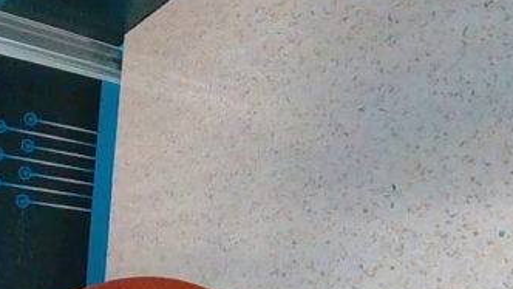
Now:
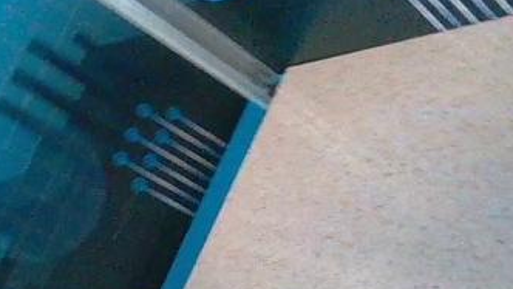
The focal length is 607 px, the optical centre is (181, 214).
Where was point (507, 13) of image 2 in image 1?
out of view
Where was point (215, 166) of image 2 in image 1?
[93, 155]
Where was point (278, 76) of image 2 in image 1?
[120, 47]
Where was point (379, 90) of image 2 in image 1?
[210, 19]
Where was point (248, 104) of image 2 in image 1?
[101, 84]
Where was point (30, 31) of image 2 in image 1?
out of view
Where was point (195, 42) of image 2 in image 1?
[24, 41]
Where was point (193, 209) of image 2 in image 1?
[88, 204]
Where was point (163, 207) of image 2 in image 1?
[56, 214]
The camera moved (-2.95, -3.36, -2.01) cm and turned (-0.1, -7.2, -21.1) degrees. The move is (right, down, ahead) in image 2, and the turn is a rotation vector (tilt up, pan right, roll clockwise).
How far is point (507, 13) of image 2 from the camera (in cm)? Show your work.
Same point in image 1: out of view, so can't triangulate
Depth by eye ≈ 51.9 cm
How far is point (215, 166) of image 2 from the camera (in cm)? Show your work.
Same point in image 1: (93, 155)
Lens distortion: small
With the camera's turn undone = (93, 155) rotated by (0.1, 7.2, 21.1) degrees = (195, 141)
Disparity in y = 141 - 166 = -25 px
Pixels from centre = 141 - 214 = -73 px
Depth = (focal length · move down - pixels from centre · move ahead) / disparity = (607 · (-3.36) - (-73) · (-2.01)) / (-25) = (-2039.52 - 146.73) / (-25) = -2186.25 / (-25) = 87.5 cm
